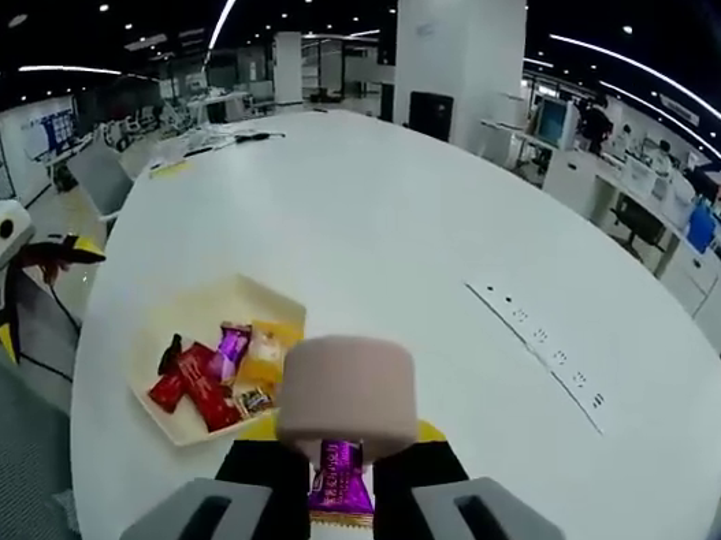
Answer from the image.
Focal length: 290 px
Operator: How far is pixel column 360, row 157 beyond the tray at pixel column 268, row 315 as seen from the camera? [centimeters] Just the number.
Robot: 51
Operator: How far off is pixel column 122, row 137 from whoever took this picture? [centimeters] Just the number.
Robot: 426
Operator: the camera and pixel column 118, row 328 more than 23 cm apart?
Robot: Yes
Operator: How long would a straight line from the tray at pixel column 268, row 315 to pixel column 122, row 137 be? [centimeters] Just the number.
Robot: 714
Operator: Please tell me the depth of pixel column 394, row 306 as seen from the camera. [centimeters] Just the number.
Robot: 36
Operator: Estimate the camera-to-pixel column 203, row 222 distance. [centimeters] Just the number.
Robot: 51
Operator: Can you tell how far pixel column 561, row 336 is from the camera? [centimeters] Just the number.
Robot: 33
